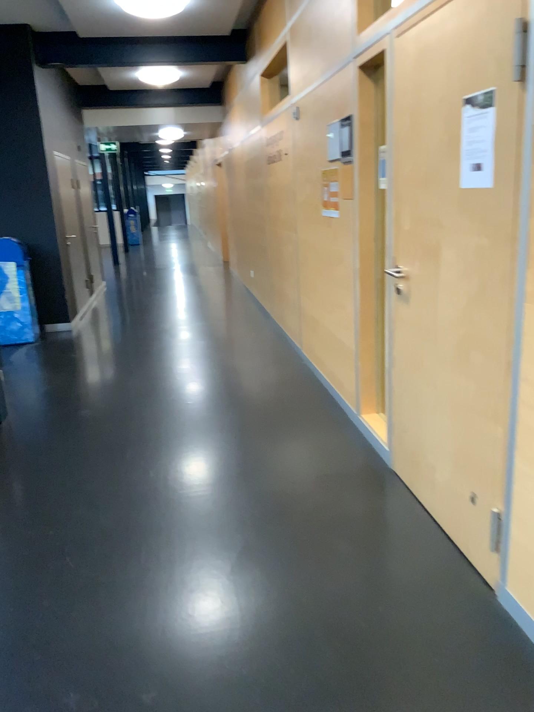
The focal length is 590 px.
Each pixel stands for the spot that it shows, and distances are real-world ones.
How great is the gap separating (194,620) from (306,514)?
79 cm

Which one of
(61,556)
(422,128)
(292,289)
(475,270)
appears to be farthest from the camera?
(292,289)

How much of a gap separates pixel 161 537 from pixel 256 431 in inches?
46.0

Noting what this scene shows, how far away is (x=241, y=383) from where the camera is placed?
176 inches

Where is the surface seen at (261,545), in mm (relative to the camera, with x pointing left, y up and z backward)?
(18, -821, -2461)

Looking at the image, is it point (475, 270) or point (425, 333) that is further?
point (425, 333)

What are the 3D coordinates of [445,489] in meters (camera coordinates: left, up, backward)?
(-0.74, -0.58, -2.43)

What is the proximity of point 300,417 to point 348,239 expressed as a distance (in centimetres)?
116

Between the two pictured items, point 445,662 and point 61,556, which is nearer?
point 445,662

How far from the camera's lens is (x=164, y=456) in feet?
10.9

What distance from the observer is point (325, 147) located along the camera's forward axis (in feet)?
12.1

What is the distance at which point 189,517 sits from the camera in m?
2.69

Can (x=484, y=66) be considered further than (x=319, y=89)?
No

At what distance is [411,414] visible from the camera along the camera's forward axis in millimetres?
2730

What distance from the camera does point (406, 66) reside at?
240 cm

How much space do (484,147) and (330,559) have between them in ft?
5.29

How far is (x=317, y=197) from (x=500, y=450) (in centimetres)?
253

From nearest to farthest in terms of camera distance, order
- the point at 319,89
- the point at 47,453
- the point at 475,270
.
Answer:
the point at 475,270, the point at 47,453, the point at 319,89

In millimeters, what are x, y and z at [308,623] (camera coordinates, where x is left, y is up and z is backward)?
(-145, -930, -1999)

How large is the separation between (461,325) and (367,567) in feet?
3.26

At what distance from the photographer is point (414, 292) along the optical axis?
8.44 ft

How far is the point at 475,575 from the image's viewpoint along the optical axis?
86.3 inches

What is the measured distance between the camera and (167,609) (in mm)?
2102
